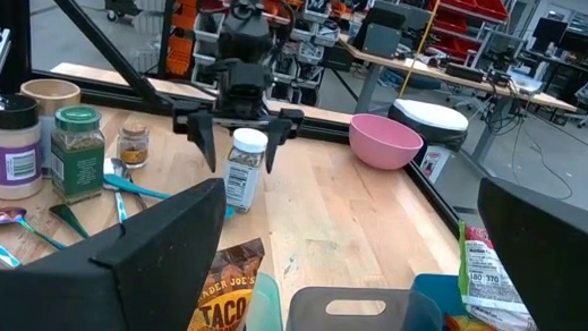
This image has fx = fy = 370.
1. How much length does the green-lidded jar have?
11.2 cm.
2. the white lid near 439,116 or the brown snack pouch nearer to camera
The brown snack pouch.
